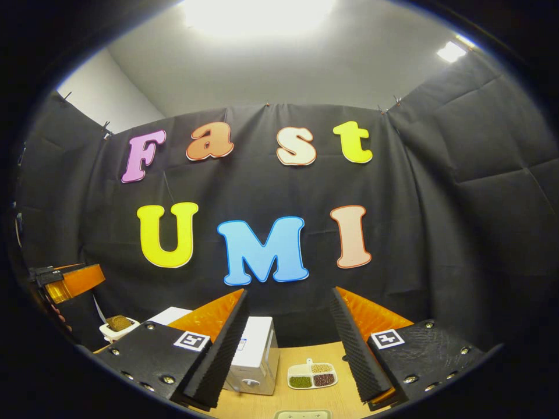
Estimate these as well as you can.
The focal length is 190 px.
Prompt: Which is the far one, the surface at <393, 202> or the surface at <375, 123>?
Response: From the camera's viewpoint, the farther of the surface at <393, 202> and the surface at <375, 123> is the surface at <375, 123>.

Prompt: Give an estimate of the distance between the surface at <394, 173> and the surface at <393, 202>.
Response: The segment joining the surface at <394, 173> and the surface at <393, 202> has a length of 6.2 in.

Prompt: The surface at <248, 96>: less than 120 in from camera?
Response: yes

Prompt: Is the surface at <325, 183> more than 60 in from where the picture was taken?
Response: no

